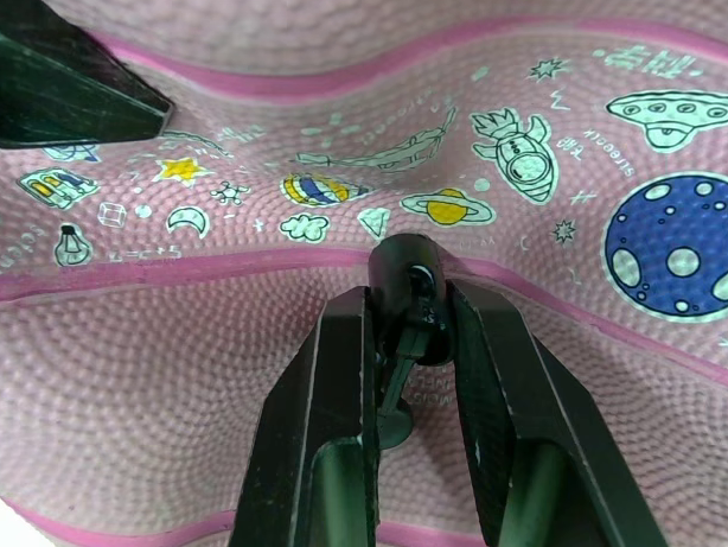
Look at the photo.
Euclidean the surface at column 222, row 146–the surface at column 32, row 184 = 3 centimeters.
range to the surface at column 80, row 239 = 8 centimeters.
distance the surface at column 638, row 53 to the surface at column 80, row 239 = 10 centimeters.
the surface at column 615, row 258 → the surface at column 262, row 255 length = 7 centimeters.
